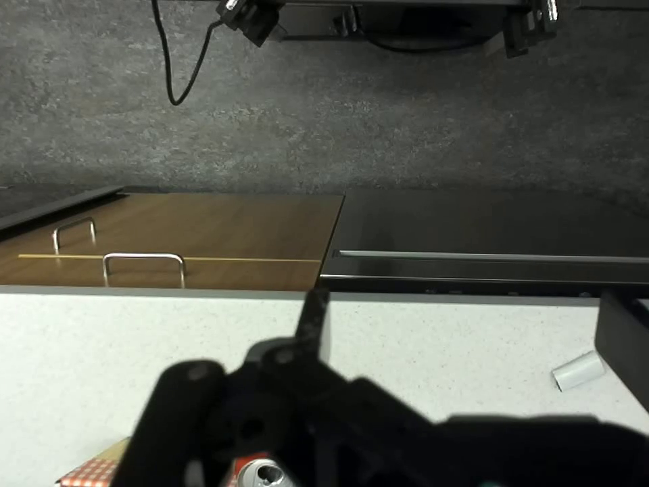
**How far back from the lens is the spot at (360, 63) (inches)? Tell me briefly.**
The camera sees the spot at (360, 63) at a depth of 50.2 in.

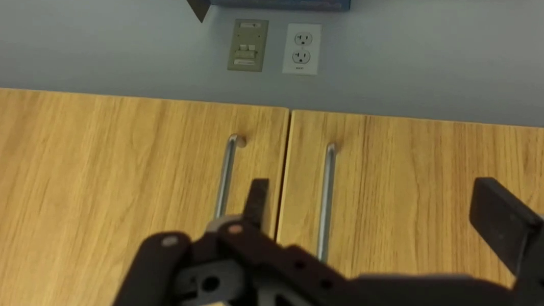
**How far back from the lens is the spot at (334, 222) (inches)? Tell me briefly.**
The camera sees the spot at (334, 222) at a depth of 11.5 in.

